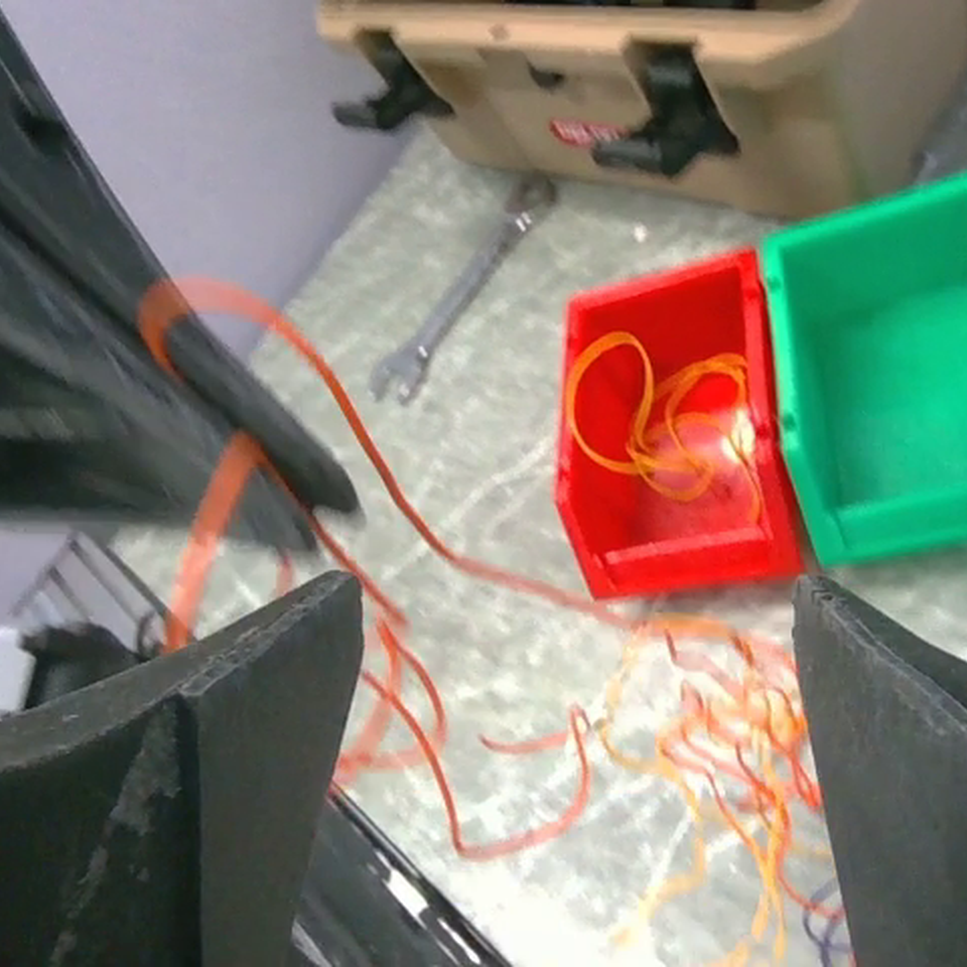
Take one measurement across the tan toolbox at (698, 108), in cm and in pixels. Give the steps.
True size ≈ 41.0 cm
Endpoints: (337, 108), (941, 108)
Size in pixels = 941 - 337 = 604 px
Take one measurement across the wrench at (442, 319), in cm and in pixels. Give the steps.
True size ≈ 22.4 cm
Endpoints: (382, 398), (550, 181)
Size in pixels = sqrt((550 - 382)^2 + (398 - 181)^2) = 274 px
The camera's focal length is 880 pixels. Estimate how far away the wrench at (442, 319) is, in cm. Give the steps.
Depth = focal length * true size / size in pixels = 880 * 22.4 / 274 = 71.9 cm
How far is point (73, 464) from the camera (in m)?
0.162
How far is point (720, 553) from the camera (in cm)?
45.9
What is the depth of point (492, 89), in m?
0.624
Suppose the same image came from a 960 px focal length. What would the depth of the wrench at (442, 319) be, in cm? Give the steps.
Depth = focal length * true size / size in pixels = 960 * 22.4 / 274 = 78.5 cm
